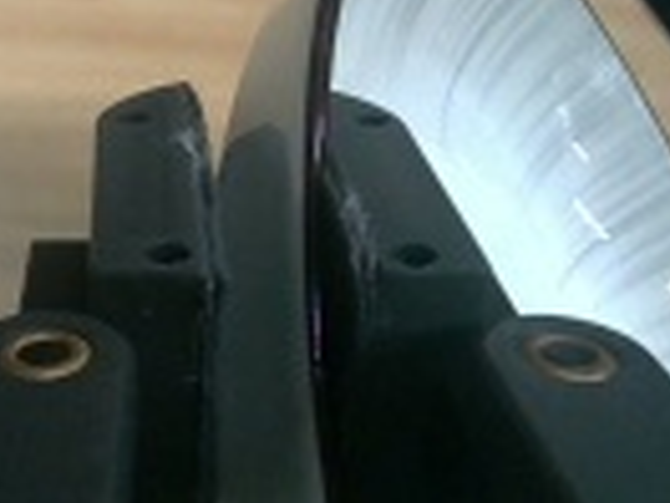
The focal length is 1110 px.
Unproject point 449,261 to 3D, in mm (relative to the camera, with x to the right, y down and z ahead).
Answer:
(8, 1, 84)

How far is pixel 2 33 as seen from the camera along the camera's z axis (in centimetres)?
24.6

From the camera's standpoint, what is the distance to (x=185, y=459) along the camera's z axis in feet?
0.266

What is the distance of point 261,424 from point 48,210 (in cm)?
15.1

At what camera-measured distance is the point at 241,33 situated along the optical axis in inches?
12.51

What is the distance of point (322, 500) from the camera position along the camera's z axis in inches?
3.17

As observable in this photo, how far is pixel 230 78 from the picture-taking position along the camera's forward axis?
0.301m

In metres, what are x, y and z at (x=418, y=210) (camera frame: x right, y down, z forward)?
(0.006, -0.003, 0.090)

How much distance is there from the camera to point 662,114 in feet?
1.703

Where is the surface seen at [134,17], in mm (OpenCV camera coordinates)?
(-53, -62, 286)

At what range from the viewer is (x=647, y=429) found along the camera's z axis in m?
0.070

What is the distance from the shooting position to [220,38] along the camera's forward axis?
1.011 ft

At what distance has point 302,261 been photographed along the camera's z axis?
0.294 ft
